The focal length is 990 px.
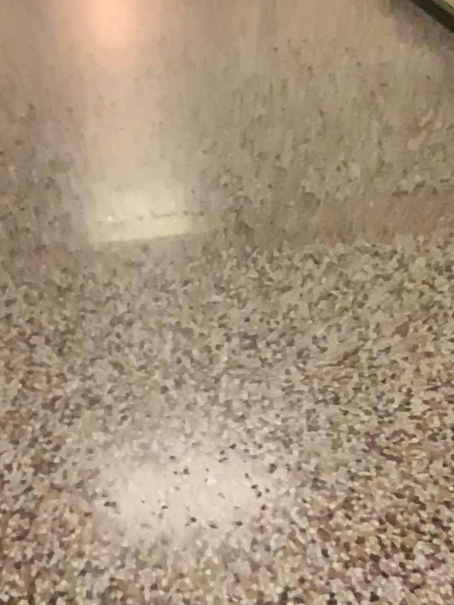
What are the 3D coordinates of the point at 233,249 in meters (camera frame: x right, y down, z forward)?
(0.02, -0.16, 2.92)

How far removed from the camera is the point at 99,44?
185 inches

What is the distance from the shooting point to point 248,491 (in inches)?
80.0

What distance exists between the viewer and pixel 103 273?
282cm

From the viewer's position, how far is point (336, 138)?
3.64 metres

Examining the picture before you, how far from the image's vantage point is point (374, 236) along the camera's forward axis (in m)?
2.96

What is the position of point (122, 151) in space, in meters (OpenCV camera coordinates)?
(-0.38, -0.55, 3.59)

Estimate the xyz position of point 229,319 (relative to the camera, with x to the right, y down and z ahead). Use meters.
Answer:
(0.01, 0.04, 2.59)

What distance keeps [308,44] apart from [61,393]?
278 cm

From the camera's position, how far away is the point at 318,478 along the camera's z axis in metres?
2.06

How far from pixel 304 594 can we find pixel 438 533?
30 centimetres

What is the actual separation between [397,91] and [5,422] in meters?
2.46

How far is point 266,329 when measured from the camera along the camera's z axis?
2550mm

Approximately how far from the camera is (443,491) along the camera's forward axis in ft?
6.57

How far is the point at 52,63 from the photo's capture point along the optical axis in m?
4.51
